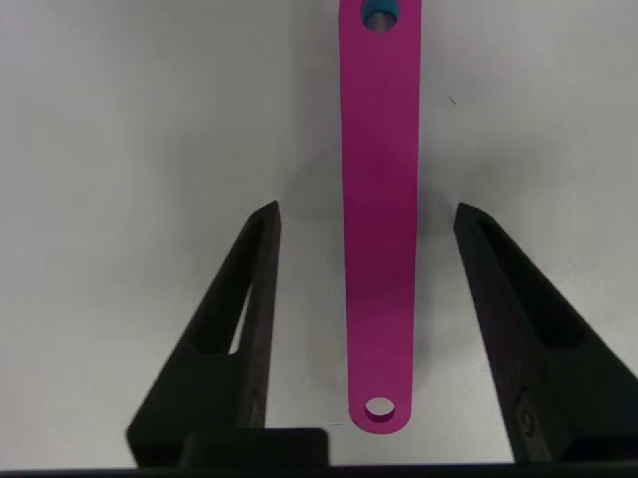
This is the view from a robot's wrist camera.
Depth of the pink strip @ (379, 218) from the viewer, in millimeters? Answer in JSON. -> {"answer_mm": 113}
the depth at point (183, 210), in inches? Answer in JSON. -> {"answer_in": 5.5}
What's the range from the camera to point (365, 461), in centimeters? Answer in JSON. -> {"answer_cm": 15.7}
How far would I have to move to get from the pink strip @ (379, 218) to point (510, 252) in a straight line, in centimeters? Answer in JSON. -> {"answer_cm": 3.4}
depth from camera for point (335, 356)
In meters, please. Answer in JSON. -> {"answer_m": 0.147}
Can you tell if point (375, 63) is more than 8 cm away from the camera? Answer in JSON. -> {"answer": true}
